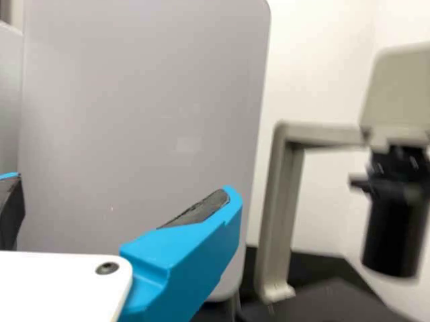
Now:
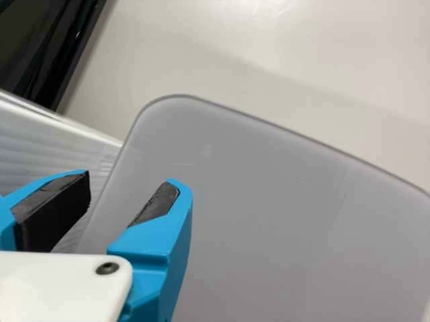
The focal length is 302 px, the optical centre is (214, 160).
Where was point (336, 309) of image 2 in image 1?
[206, 82]
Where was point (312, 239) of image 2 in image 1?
[178, 40]
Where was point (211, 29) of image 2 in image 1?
out of view
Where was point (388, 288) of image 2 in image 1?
[236, 56]
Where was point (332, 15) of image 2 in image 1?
out of view
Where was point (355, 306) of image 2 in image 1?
[218, 76]
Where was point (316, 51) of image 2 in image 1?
out of view
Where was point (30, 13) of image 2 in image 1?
out of view
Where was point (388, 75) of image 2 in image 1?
out of view
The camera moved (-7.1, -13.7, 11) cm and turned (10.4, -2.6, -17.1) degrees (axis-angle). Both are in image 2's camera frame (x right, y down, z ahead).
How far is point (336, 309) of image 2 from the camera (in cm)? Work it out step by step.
Match in image 1: (206, 82)
Lens distortion: small
Without the rotation = (206, 82) rotated by (-10.4, 2.6, 17.1) degrees = (234, 141)
Disparity in y = 141 - 309 = -168 px
Pixels from centre = 141 - 160 = -19 px
Depth = (focal length * move down - pixels from centre * move ahead) / disparity = (302 * (-13.7) - (-19) * 11) / (-168) = (-4137.4 - (-209)) / (-168) = -3928.4 / (-168) = 23.4 cm
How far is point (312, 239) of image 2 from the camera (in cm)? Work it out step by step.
Match in image 1: (178, 40)
Lens distortion: small
Without the rotation = (178, 40) rotated by (-10.4, 2.6, 17.1) degrees = (220, 96)
Disparity in y = 96 - 239 = -143 px
Pixels from centre = 96 - 160 = -64 px
Depth = (focal length * move down - pixels from centre * move ahead) / disparity = (302 * (-13.7) - (-64) * 11) / (-143) = (-4137.4 - (-704)) / (-143) = -3433.4 / (-143) = 24.0 cm
